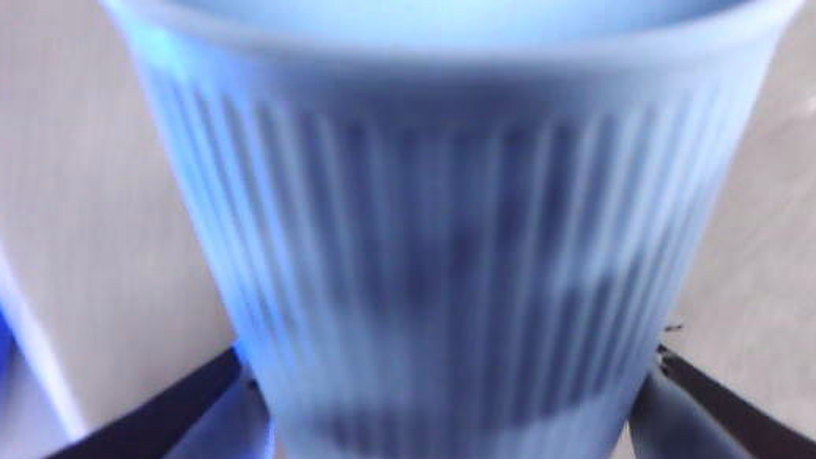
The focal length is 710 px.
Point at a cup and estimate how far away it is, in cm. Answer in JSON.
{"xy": [452, 97], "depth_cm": 5.4}
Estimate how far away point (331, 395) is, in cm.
8.4
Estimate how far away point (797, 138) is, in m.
0.306
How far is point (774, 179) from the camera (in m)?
0.302
